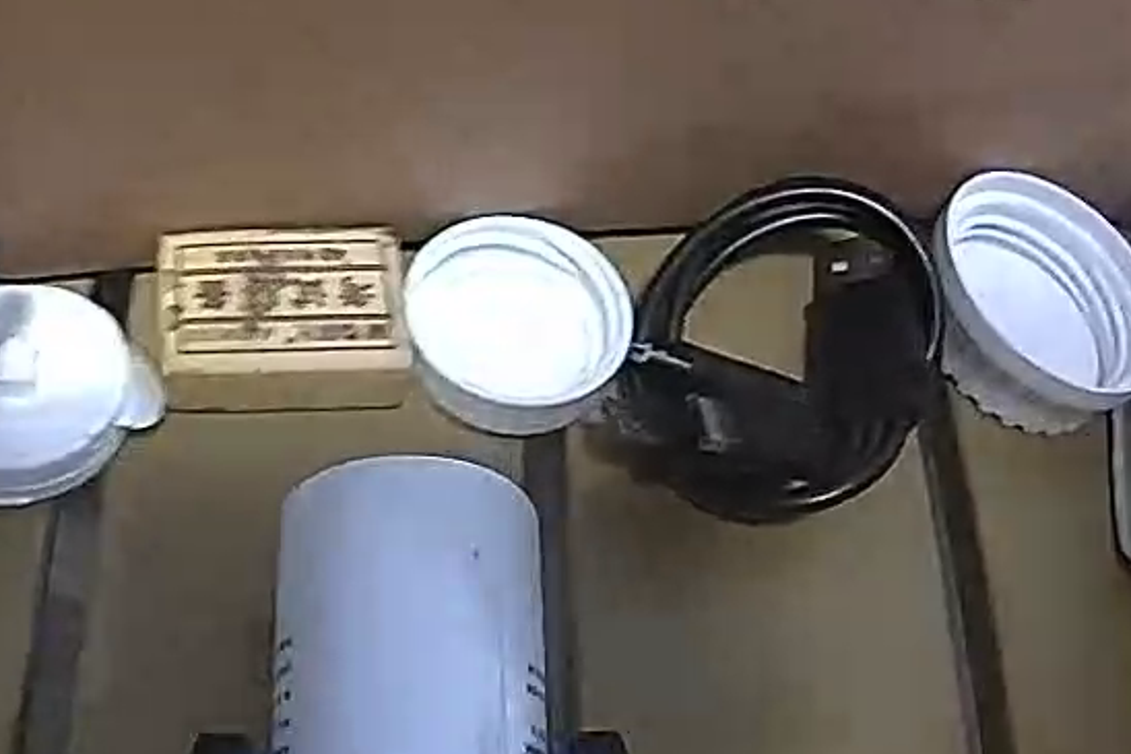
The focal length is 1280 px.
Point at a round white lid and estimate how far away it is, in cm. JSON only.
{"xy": [52, 385], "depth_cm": 14.8}
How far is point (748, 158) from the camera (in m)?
0.168
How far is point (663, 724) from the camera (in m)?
0.147
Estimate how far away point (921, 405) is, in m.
0.166
